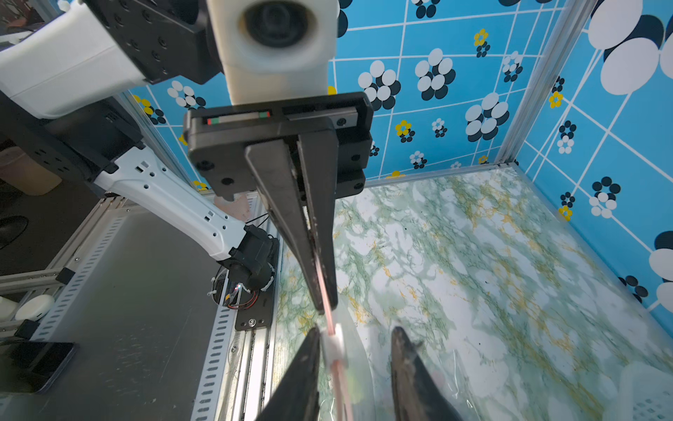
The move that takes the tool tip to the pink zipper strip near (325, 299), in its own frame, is 1.2 centimetres left, 0.4 centimetres up and 1.6 centimetres forward.
